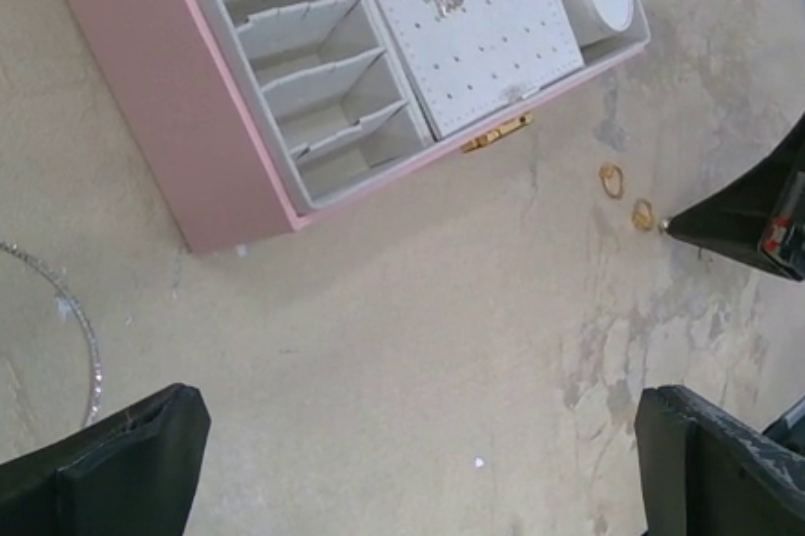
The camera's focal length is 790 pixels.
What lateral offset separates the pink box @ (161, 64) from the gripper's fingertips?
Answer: 9.4 cm to the left
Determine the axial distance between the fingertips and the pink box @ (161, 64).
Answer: 14.1 cm
